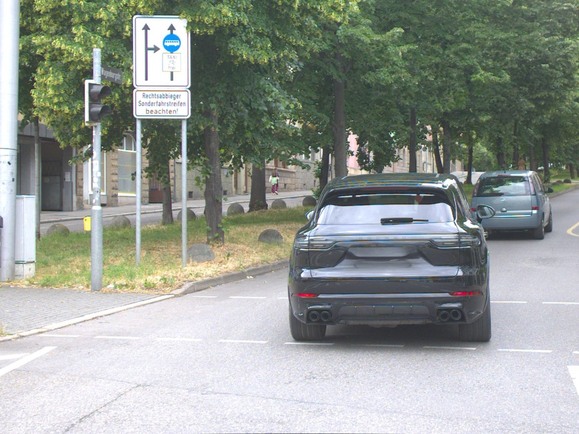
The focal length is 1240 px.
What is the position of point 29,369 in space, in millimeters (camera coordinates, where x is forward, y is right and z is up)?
(10734, -2246, -1312)

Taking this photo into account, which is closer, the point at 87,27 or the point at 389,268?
the point at 389,268

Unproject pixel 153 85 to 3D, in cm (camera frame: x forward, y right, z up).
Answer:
(1935, -212, 204)

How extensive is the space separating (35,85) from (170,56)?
4.38 meters

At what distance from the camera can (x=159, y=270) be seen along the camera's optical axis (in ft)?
62.6

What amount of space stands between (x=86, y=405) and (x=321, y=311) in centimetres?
288

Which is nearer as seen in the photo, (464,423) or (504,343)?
(464,423)

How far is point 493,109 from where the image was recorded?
138 feet

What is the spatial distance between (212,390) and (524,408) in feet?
7.78

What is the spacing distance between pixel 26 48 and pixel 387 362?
961 cm

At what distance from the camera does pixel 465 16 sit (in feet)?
91.8

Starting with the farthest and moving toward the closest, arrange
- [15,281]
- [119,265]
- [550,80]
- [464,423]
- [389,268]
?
[550,80], [119,265], [15,281], [389,268], [464,423]

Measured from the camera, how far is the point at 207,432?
26.0 ft

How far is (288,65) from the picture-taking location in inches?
902

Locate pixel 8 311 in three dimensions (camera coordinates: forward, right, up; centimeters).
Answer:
(1514, -343, -115)

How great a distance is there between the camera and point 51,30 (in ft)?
70.5

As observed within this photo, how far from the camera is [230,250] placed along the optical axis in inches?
867

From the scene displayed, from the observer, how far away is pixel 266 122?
23.7m

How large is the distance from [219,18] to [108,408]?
36.3 feet

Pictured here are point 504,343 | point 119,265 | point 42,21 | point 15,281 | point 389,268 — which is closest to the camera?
point 389,268

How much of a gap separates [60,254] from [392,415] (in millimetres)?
13686

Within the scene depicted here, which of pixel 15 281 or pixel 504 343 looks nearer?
pixel 504 343

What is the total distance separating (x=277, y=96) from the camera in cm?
2043
